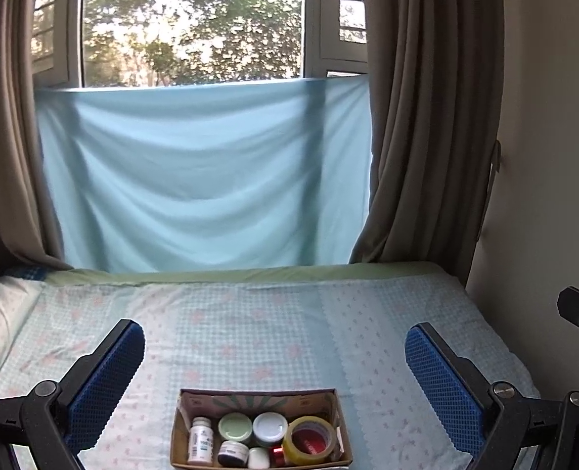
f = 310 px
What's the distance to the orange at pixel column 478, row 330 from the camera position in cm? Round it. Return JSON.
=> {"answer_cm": null}
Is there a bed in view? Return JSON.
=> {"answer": true}
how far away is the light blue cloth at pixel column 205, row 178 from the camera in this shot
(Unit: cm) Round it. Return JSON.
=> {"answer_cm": 111}
